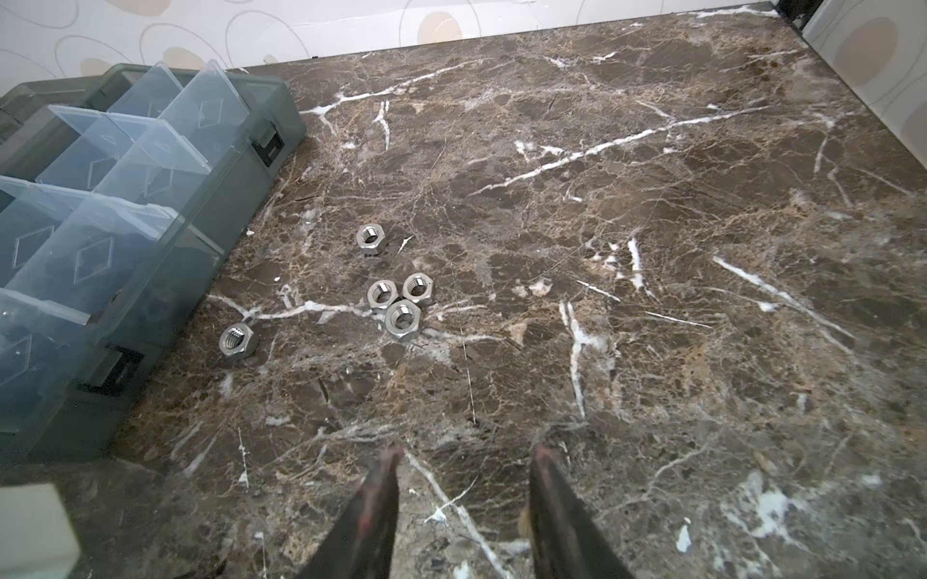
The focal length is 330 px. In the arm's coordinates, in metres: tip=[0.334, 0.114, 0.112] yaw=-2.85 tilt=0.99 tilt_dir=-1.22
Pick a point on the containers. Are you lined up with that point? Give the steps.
Containers: pixel (235, 189)
Where the gripper would land, going straight down: (481, 479)
Error right in the image ≈ -0.188 m
Error up in the image ≈ 0.186 m
Image right, in the arm's axes = (cos(yaw), sin(yaw)) = (cos(-2.85), sin(-2.85)) = (-0.958, -0.287)
Image up, in the arm's axes = (-sin(yaw), cos(yaw)) = (0.287, -0.958)
Move = error right × image right + error up × image up = -0.188 × (-0.958, -0.287) + 0.186 × (0.287, -0.958) = (0.233, -0.124) m
Goal = tip + move = (0.334, 0.114) + (0.233, -0.124) = (0.567, -0.010) m
Length of the move = √(0.233² + (-0.124)²) = 0.264 m
Lined up (within 0.02 m)? 0.264 ≥ 0.02, so no
